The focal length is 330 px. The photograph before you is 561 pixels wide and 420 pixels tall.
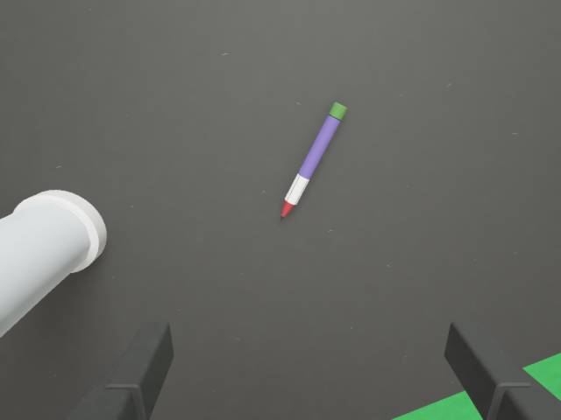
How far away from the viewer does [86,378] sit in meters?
0.440

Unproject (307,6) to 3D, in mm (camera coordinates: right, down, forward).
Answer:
(23, -176, 289)

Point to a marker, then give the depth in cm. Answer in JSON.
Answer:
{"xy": [314, 157], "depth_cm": 32.2}

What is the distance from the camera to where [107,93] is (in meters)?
0.315

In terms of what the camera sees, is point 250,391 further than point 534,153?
Yes

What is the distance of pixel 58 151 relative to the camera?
33.5 cm

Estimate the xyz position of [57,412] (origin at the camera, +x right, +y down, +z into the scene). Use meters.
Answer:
(-0.308, 0.280, 0.462)

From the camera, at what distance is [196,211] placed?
0.356m

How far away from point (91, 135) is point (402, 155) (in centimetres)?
30.9

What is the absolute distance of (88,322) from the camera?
16.06 inches

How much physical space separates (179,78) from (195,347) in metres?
0.316

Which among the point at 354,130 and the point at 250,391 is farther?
the point at 250,391

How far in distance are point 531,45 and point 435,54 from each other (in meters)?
0.085

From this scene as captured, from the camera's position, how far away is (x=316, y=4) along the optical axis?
289 millimetres

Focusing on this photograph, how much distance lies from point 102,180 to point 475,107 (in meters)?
0.376

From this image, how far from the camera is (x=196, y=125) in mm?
325

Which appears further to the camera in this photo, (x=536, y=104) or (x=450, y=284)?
(x=450, y=284)

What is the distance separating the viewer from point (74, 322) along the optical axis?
16.06 inches
